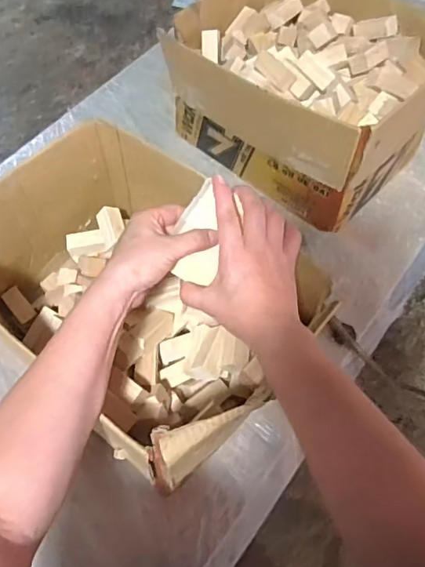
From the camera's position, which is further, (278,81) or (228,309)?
(278,81)

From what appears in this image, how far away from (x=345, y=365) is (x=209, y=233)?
343 millimetres

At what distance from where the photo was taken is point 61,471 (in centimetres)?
37.5

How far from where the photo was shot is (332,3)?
83.3cm

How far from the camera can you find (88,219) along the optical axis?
0.749m

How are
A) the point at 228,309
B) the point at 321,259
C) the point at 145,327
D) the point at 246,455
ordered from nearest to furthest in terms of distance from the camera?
1. the point at 228,309
2. the point at 145,327
3. the point at 246,455
4. the point at 321,259

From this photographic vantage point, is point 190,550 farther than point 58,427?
Yes

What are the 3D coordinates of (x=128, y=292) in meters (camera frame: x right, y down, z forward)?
(-0.077, 0.007, 0.450)

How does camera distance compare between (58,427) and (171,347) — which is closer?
(58,427)

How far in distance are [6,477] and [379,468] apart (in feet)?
0.812

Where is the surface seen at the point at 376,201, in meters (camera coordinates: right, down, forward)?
(0.262, -0.135, 0.851)

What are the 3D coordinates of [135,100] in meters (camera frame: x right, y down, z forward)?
(-0.157, -0.369, 0.987)

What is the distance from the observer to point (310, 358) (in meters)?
0.425

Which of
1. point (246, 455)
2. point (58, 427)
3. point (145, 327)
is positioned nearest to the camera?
point (58, 427)

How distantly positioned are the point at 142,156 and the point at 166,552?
47.2cm

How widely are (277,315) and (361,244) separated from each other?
0.406 metres

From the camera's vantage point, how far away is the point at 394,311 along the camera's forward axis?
0.770m

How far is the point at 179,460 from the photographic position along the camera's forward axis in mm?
446

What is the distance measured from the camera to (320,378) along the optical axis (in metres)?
0.410

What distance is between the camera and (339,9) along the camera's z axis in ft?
2.744

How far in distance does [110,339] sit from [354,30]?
65.4cm

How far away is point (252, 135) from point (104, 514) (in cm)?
54.1

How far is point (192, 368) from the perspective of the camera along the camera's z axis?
23.38 inches
